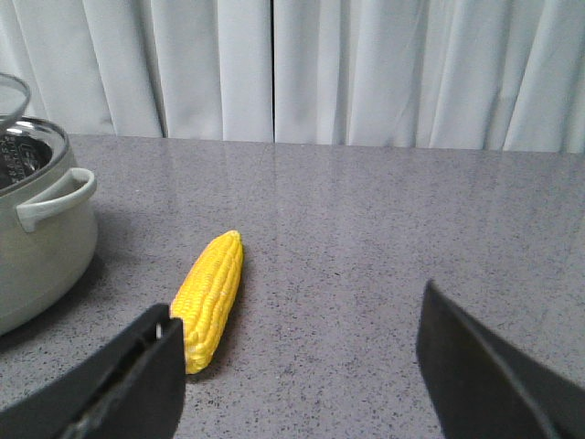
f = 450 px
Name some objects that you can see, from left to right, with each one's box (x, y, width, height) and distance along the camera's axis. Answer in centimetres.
1. white curtain: [0, 0, 585, 152]; 69.1 cm
2. gray pot: [0, 117, 97, 218]; 36.9 cm
3. yellow corn cob: [170, 230, 73, 144]; 36.2 cm

